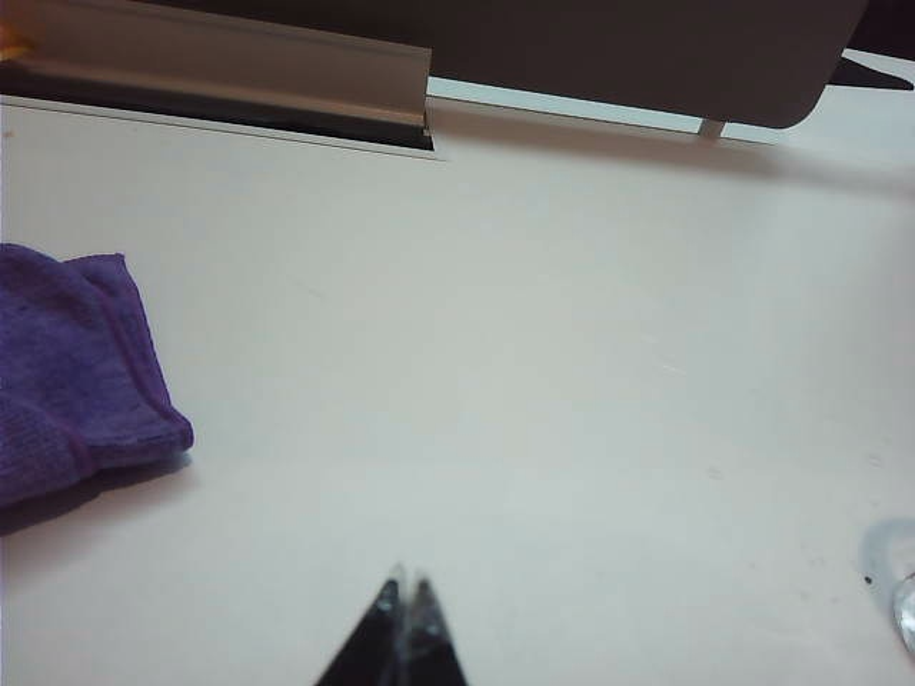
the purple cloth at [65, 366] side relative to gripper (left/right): left
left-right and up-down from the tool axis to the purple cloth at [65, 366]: left: 158 millimetres and down: 58 millimetres
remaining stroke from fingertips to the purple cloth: 163 millimetres
